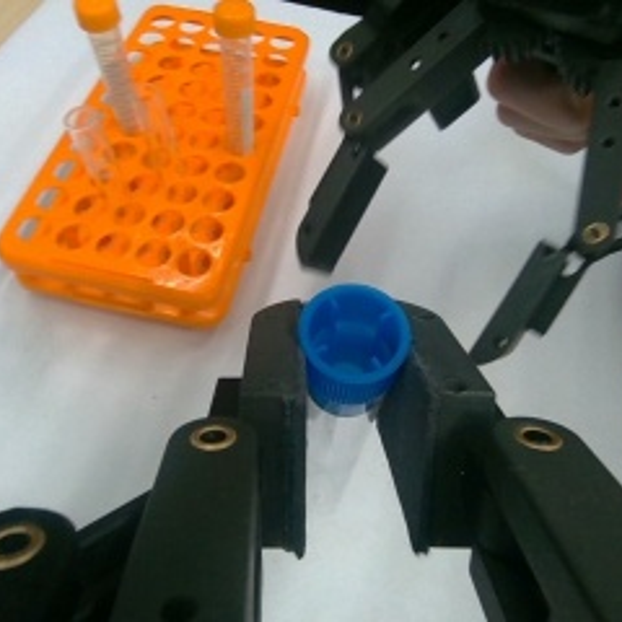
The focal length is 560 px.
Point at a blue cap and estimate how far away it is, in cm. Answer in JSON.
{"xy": [353, 322], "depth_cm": 9.9}
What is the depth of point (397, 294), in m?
0.346
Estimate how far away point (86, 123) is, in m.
0.252
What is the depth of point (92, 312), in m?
0.329
